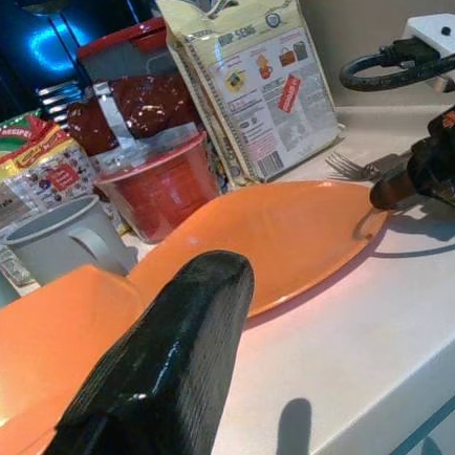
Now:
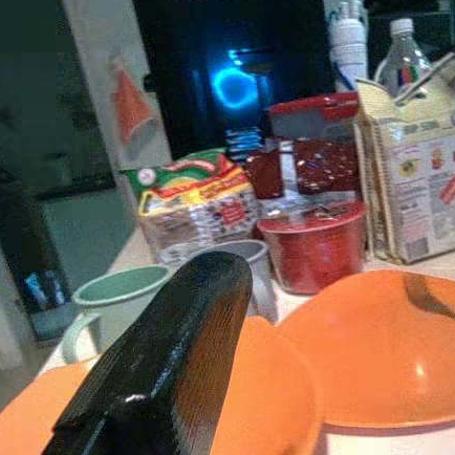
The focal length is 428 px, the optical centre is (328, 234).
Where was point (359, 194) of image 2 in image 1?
[200, 125]
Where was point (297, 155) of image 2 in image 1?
[118, 97]
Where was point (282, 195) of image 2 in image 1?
[117, 145]
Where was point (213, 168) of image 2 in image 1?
[28, 134]
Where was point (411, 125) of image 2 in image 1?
[225, 35]
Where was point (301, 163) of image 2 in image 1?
[126, 104]
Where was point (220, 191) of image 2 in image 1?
[39, 156]
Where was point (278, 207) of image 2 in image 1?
[116, 158]
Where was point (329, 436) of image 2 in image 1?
hidden
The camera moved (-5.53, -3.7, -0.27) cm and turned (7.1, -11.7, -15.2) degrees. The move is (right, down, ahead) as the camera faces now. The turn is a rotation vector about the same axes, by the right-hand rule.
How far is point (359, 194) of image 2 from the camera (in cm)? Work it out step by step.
Same point in image 1: (200, 125)
Lens distortion: small
With the camera's turn undone = (200, 125) rotated by (-7.1, 11.7, 15.2) degrees = (316, 166)
Parallax in x = 316 − 359 = -43 px
Pixels from centre = 316 − 328 = -12 px
Depth = (focal length × move right − pixels from centre × move ahead) / parallax = (428 × (-5.53) − (-12) × (-0.27)) / (-43) = (-2366.84 − 3.24) / (-43) = -2370.08 / (-43) = 55.1 cm
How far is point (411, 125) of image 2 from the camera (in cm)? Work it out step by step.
Same point in image 1: (225, 35)
Lens distortion: small
With the camera's turn undone = (225, 35) rotated by (-7.1, 11.7, 15.2) degrees = (361, 91)
Parallax in x = 361 − 411 = -50 px
Pixels from centre = 361 − 328 = 33 px
Depth = (focal length × move right − pixels from centre × move ahead) / parallax = (428 × (-5.53) − 33 × (-0.27)) / (-50) = (-2366.84 − (-8.91)) / (-50) = -2357.93 / (-50) = 47.2 cm
